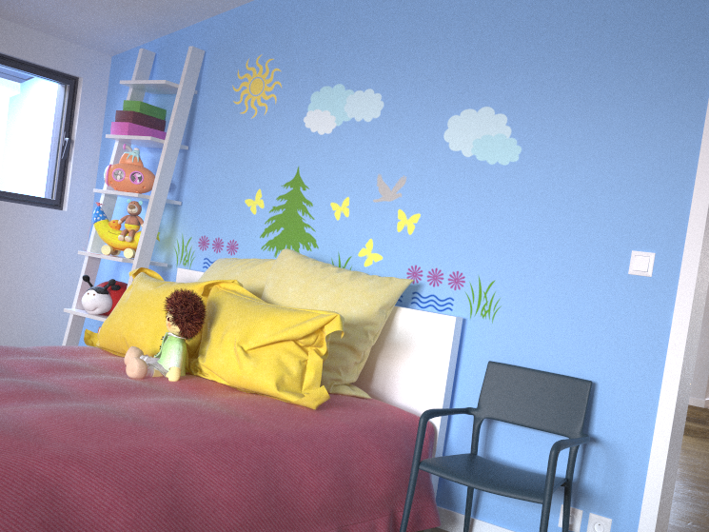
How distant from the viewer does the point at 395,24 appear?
137 inches

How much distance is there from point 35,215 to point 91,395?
2154 millimetres

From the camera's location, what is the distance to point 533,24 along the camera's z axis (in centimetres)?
310

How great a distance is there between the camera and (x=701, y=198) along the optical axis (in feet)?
8.74

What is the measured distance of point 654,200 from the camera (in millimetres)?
2767

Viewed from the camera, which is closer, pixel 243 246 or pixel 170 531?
pixel 170 531

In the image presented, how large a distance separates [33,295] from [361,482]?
2.46m

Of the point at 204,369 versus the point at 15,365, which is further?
the point at 204,369

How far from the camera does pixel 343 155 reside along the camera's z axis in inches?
141

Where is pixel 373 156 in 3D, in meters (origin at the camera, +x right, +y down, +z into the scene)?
(0.08, -0.45, 3.49)

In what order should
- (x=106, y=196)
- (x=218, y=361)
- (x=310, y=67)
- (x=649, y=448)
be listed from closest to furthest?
(x=649, y=448) → (x=218, y=361) → (x=310, y=67) → (x=106, y=196)

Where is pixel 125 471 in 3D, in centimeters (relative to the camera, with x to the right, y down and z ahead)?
(-54, 48, 199)

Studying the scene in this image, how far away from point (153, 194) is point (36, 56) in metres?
0.96

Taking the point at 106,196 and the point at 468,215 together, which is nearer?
the point at 468,215

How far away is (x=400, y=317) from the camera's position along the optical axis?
3243 mm

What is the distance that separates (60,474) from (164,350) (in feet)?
3.53

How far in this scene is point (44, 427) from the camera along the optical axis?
2.02 metres

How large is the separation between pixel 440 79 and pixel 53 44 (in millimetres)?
2115

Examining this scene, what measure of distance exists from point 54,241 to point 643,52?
10.00ft

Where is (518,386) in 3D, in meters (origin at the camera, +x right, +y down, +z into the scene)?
(0.58, 0.43, 2.93)

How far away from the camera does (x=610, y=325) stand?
111 inches

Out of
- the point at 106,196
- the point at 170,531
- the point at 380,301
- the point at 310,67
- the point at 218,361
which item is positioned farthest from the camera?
the point at 106,196

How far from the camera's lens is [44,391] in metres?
2.38
